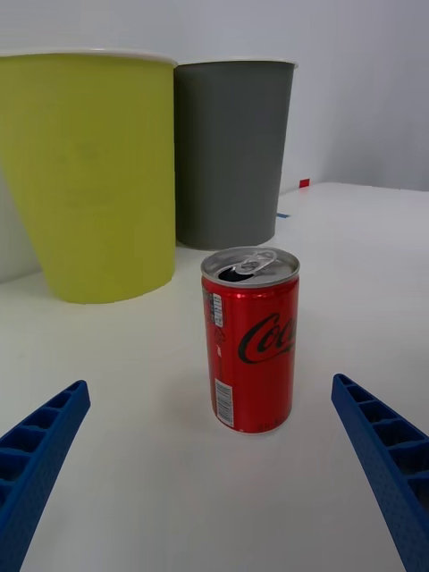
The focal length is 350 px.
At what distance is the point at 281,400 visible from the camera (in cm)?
20.5

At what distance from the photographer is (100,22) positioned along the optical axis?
0.44 meters

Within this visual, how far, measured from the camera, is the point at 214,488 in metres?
0.18

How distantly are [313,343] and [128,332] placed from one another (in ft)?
0.55

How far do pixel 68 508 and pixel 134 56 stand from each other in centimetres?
32.4

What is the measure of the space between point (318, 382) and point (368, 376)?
36 millimetres

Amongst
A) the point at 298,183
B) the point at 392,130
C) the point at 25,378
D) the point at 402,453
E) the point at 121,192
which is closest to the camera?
the point at 402,453

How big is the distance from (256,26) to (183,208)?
0.38m

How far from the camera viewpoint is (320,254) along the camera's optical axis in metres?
0.48

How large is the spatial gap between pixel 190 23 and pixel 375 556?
64.8cm

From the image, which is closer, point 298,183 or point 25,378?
point 25,378

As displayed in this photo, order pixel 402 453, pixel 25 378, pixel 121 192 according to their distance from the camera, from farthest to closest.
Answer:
pixel 121 192, pixel 25 378, pixel 402 453

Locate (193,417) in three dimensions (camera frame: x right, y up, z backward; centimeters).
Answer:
(-1.3, -8.5, -22.8)

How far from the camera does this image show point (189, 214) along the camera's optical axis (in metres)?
0.50

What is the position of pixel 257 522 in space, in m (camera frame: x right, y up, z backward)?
(0.021, -0.110, -0.163)

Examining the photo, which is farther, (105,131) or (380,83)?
(380,83)

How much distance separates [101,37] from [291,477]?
532mm

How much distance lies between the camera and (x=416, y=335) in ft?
0.95

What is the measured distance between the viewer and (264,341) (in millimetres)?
180

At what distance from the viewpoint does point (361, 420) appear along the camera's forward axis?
0.11 metres

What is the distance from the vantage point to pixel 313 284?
397 mm

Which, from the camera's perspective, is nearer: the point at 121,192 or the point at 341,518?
the point at 341,518

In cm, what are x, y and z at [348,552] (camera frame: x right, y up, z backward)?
(5.7, -11.2, -14.8)
